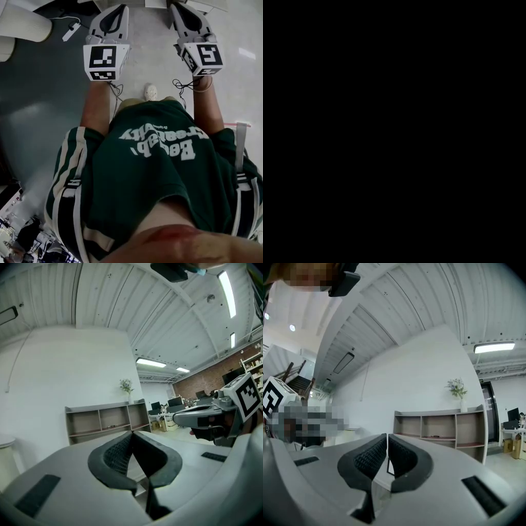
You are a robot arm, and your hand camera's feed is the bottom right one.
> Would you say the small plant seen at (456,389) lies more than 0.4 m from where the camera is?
Yes.
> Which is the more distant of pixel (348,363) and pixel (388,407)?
pixel (348,363)
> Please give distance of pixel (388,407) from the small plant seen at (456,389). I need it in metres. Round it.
0.9
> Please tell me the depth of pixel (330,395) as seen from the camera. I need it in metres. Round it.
3.8
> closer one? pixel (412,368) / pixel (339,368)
pixel (412,368)
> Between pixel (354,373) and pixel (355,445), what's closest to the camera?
pixel (355,445)
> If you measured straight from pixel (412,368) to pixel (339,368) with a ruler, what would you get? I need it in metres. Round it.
2.1
